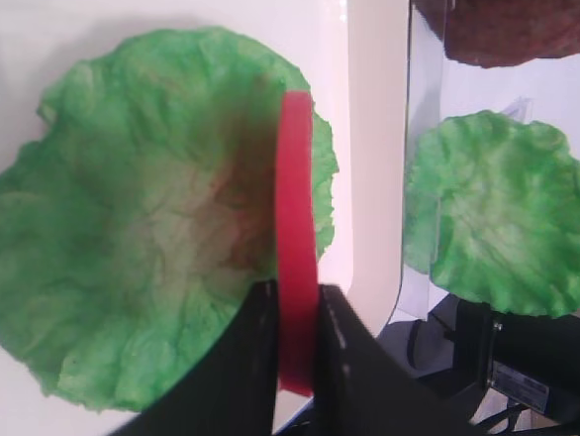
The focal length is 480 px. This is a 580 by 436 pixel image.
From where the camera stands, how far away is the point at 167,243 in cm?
14.3

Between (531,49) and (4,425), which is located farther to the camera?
(531,49)

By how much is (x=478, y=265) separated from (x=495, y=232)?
0.028 metres

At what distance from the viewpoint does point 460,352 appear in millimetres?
497

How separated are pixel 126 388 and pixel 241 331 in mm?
75

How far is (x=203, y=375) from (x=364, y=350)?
0.028 meters

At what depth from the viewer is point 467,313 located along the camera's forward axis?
475 mm

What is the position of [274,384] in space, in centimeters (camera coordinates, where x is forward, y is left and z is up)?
(10.6, 0.3, -3.5)

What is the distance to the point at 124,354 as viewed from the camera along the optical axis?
14.6 centimetres

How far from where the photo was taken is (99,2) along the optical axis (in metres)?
0.127

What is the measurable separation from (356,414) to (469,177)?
0.234m

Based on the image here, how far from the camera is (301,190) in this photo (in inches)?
3.97

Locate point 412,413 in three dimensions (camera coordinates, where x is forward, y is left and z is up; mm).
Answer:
(68, -17, -26)

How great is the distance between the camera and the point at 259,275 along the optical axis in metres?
0.176

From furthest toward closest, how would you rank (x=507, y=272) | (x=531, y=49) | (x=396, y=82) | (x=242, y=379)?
1. (x=507, y=272)
2. (x=396, y=82)
3. (x=531, y=49)
4. (x=242, y=379)

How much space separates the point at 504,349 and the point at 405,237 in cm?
26.1

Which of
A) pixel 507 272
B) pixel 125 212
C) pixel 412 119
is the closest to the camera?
pixel 125 212

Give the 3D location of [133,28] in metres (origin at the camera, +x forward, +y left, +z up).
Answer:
(0.136, 0.045, 0.054)

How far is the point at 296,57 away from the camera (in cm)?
19.3

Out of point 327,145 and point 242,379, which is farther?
point 327,145

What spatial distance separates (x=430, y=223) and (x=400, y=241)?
0.119 ft

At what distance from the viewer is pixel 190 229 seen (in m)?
0.147

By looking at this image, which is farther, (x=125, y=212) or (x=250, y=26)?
(x=250, y=26)
